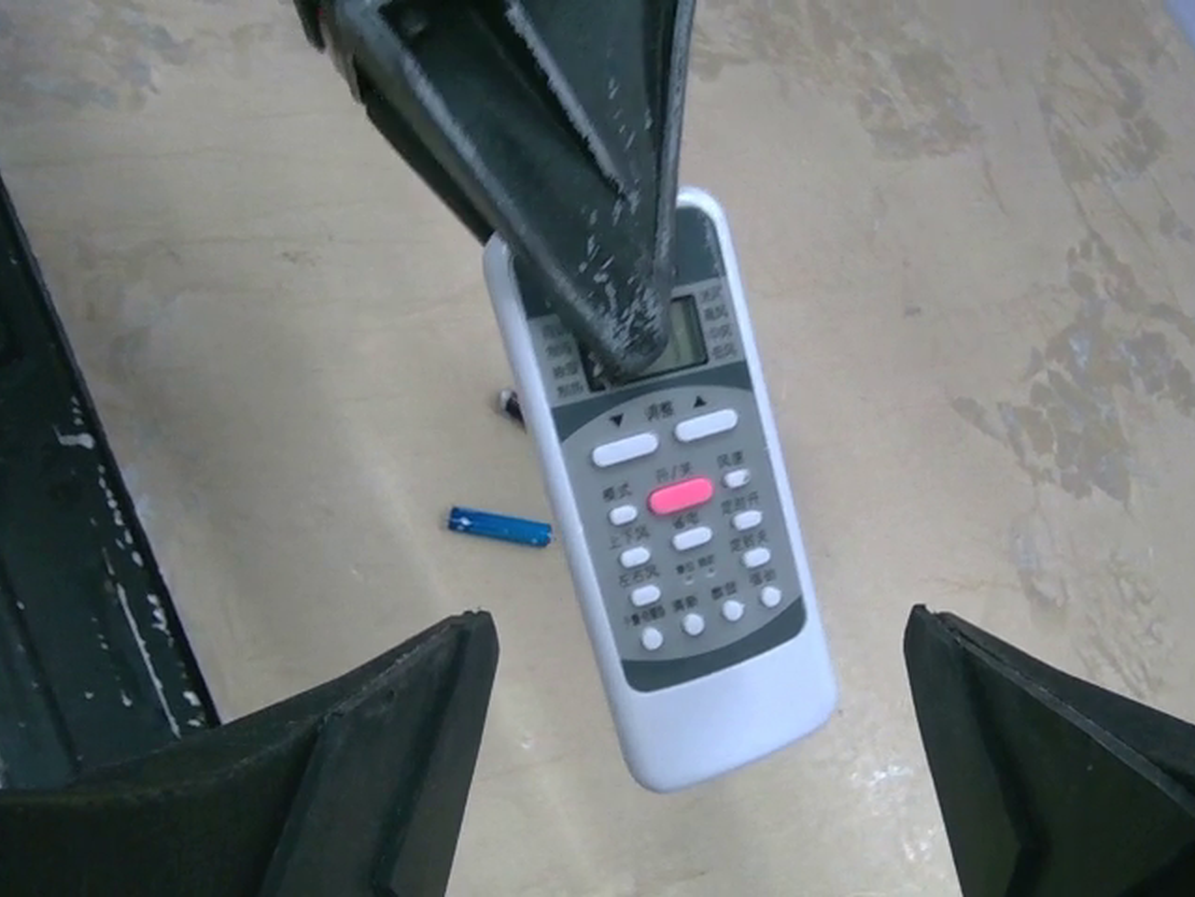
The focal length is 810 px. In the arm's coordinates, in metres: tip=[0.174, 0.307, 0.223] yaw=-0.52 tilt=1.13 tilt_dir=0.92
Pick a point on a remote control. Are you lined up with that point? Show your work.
Remote control: at (671, 503)
Spot straight below the gripper: (661, 621)
Offset right in the image ≈ 0.000 m
Offset up in the image ≈ 0.024 m
Image right, in the arm's axes = (cos(yaw), sin(yaw)) = (cos(-0.52), sin(-0.52)) = (0.868, -0.497)
Image up, in the arm's axes = (-sin(yaw), cos(yaw)) = (0.497, 0.868)
Move = offset right × image right + offset up × image up = 0.000 × (0.868, -0.497) + 0.024 × (0.497, 0.868) = (0.012, 0.021) m
Target = tip + move = (0.174, 0.307) + (0.012, 0.021) = (0.186, 0.328) m
Length of the move = √(0.012² + 0.021²) = 0.024 m
Lined up (within 0.02 m)? 0.024 ≥ 0.02, so no
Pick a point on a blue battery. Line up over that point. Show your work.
Blue battery: at (518, 531)
Spot straight below the gripper: (661, 621)
Offset right in the image ≈ -0.026 m
Offset up in the image ≈ 0.053 m
Image right, in the arm's axes = (cos(yaw), sin(yaw)) = (cos(-0.52), sin(-0.52)) = (0.868, -0.497)
Image up, in the arm's axes = (-sin(yaw), cos(yaw)) = (0.497, 0.868)
Move = offset right × image right + offset up × image up = -0.026 × (0.868, -0.497) + 0.053 × (0.497, 0.868) = (0.004, 0.059) m
Target = tip + move = (0.174, 0.307) + (0.004, 0.059) = (0.178, 0.366) m
Length of the move = √(0.004² + 0.059²) = 0.059 m
Lined up before the move (within 0.02 m)? 0.059 ≥ 0.02, so no
